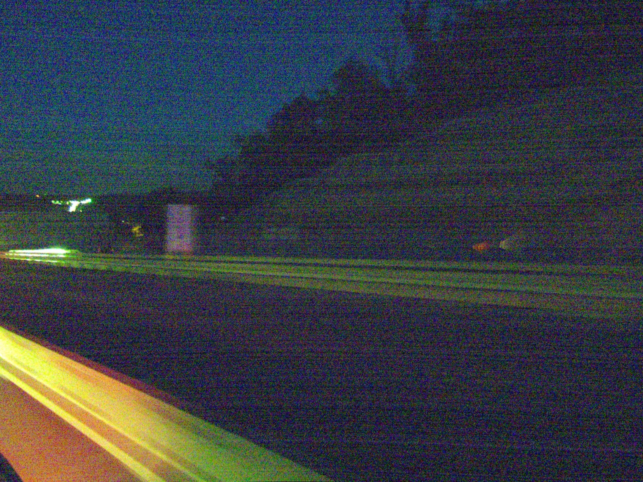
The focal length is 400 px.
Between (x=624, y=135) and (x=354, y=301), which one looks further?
(x=624, y=135)

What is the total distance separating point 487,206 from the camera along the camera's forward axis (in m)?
45.6

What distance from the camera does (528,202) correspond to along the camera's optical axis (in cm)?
4303

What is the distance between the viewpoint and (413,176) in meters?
50.9

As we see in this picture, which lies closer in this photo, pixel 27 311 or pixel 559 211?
pixel 27 311

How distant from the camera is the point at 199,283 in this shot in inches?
583

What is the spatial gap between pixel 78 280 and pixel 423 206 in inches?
1598

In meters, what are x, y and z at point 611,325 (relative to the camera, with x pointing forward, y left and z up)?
(6.94, -4.76, -1.35)

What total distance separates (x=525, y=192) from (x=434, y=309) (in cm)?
3997

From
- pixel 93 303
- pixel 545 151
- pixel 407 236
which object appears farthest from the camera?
pixel 407 236

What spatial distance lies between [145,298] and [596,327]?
33.6ft

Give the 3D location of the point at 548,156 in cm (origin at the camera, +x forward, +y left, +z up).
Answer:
(4253, -2304, 836)

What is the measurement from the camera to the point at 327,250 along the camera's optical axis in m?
52.4

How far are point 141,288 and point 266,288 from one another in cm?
427

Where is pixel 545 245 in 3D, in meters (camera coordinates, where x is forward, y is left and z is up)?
(38.26, -20.46, -0.39)

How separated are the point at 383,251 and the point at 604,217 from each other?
21.2 meters

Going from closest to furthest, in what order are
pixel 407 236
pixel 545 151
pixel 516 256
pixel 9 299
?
pixel 9 299 → pixel 516 256 → pixel 545 151 → pixel 407 236

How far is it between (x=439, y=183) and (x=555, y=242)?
1368 centimetres

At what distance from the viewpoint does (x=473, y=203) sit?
46315 millimetres

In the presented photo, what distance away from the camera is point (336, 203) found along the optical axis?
5707cm

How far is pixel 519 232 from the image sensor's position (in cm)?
4318

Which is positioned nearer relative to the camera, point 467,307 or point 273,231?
point 467,307

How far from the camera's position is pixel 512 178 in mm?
44255
